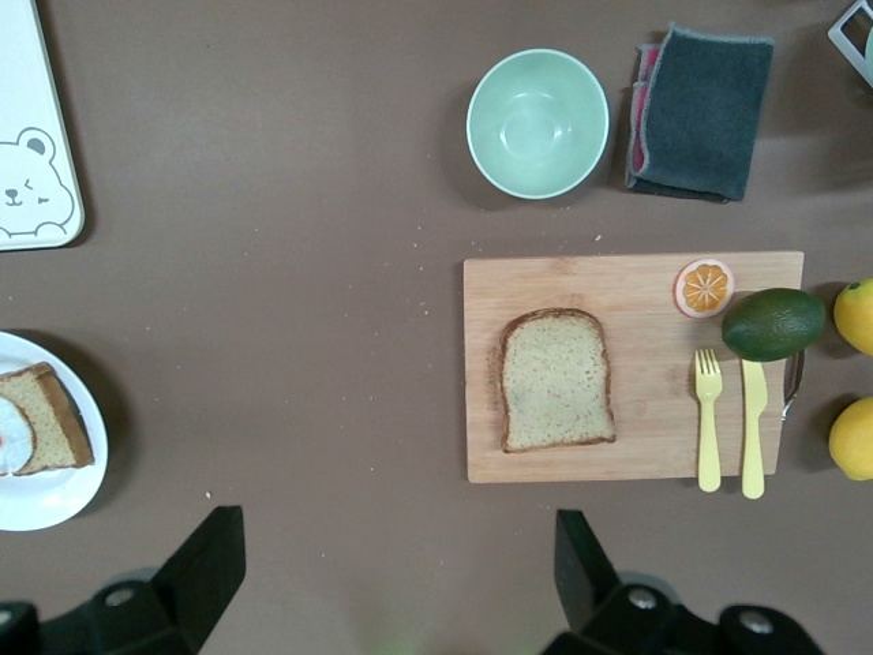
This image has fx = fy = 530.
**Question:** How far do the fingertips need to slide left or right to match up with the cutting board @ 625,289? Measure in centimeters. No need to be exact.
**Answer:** right 20 cm

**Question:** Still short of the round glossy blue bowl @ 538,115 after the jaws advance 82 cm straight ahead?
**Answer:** no

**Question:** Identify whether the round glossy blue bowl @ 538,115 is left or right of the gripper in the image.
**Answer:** right

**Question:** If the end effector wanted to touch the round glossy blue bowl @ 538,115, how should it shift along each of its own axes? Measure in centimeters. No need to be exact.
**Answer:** right 10 cm, then up 22 cm, then forward 34 cm

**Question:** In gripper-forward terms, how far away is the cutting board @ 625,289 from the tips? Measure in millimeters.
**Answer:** 360 mm

